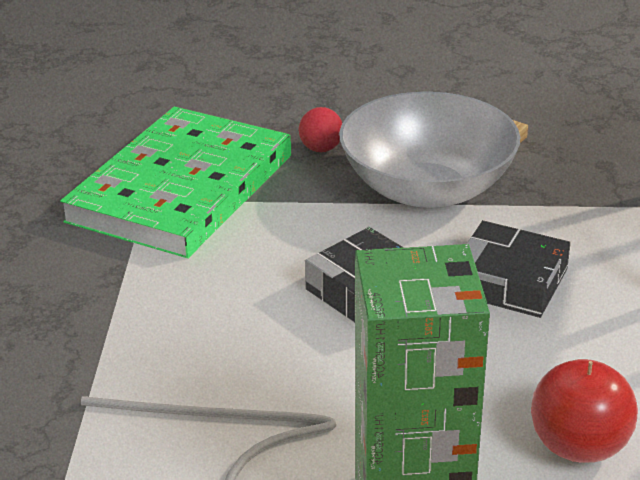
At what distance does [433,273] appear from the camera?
0.75 m

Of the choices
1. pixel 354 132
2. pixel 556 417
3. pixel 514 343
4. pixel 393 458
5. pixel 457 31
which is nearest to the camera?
pixel 393 458

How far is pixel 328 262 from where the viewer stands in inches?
40.86

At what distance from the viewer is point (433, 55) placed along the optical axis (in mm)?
1407

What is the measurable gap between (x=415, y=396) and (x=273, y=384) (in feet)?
0.75

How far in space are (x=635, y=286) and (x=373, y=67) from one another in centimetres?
44.5

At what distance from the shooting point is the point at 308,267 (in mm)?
1043

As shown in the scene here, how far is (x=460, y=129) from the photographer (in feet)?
4.00

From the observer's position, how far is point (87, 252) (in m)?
1.11

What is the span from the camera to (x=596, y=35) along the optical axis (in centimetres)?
144.2

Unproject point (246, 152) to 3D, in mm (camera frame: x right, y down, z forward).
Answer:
(-68, -81, 1198)

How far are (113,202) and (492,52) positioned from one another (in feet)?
1.62

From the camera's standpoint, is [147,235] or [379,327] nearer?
[379,327]

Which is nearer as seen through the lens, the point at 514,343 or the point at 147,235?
the point at 514,343

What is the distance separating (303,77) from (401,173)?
0.22 meters

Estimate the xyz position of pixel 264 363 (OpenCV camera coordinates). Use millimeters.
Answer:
(-42, 94, 984)

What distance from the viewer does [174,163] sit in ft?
3.88
